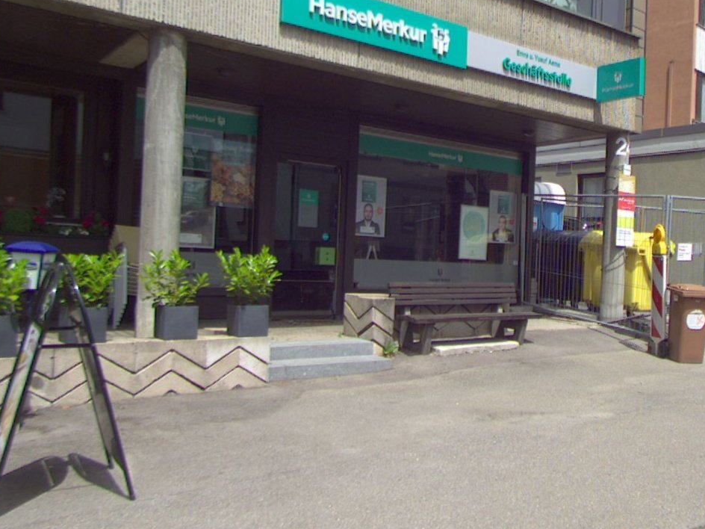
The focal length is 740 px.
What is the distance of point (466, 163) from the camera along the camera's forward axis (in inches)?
474

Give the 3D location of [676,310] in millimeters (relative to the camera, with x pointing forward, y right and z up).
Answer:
(8816, 4028, -553)

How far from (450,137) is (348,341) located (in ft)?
16.5

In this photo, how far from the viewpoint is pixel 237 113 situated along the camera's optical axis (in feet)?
32.7

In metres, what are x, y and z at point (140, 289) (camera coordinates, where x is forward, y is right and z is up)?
(7.43, -2.00, -0.23)

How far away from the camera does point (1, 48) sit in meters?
8.36

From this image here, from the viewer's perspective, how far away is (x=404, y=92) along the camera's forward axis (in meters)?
9.49

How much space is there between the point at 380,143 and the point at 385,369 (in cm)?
440

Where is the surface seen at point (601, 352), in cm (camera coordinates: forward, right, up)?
(881, 306, -104)

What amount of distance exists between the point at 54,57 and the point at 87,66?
0.34 m

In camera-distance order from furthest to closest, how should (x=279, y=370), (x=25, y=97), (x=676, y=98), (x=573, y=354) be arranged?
(x=676, y=98)
(x=25, y=97)
(x=573, y=354)
(x=279, y=370)

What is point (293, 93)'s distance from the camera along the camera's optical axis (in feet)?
32.9

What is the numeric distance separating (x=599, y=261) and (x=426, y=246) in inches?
115

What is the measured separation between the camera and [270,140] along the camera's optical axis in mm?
10009

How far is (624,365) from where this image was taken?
26.5 ft

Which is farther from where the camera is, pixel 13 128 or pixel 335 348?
pixel 13 128

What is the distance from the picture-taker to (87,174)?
921cm

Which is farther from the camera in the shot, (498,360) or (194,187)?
(194,187)

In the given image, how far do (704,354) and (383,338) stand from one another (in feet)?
13.0

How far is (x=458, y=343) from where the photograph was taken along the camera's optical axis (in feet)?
27.7

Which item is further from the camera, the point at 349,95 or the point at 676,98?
the point at 676,98

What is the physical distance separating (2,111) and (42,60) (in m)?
4.94

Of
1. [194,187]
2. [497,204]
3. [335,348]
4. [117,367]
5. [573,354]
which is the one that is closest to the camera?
[117,367]
